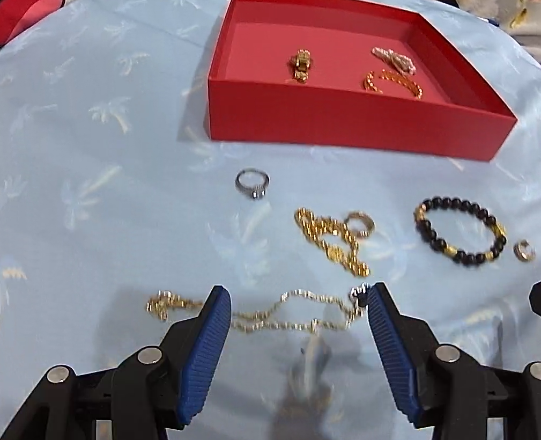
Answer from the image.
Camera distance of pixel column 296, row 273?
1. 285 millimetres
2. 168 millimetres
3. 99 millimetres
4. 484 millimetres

2

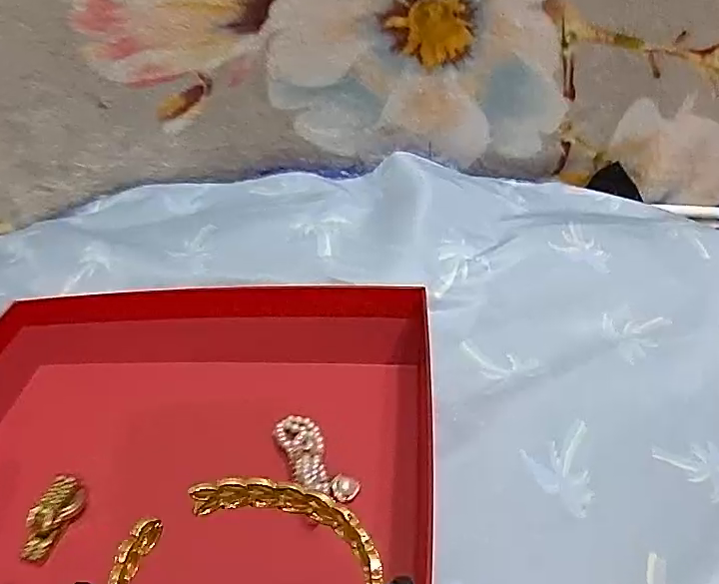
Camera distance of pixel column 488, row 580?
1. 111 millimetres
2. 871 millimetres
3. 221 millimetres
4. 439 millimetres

3

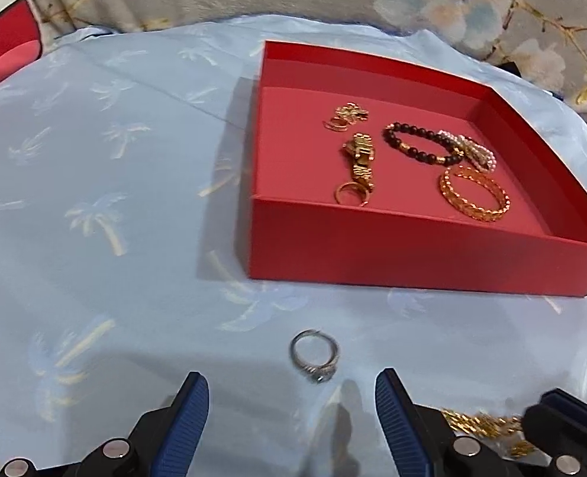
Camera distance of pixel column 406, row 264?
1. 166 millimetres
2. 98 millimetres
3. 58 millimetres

1

